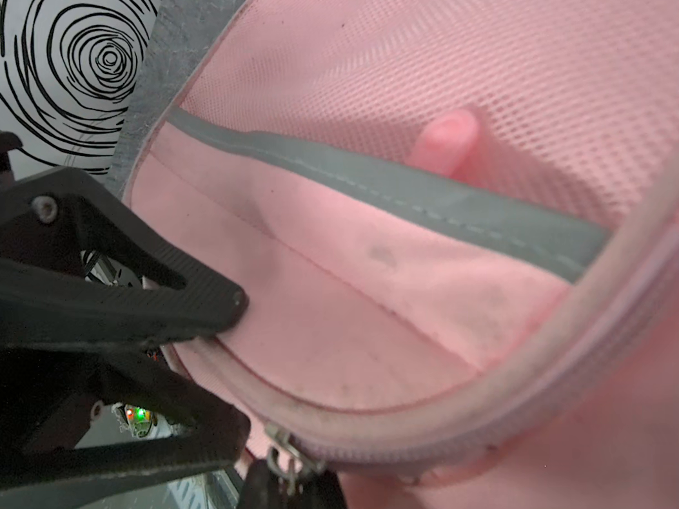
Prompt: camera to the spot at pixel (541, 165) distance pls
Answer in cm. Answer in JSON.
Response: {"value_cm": 8.0}

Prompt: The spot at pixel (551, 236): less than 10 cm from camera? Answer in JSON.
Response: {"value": true}

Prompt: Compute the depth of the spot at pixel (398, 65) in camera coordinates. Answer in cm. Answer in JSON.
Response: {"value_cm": 11.9}

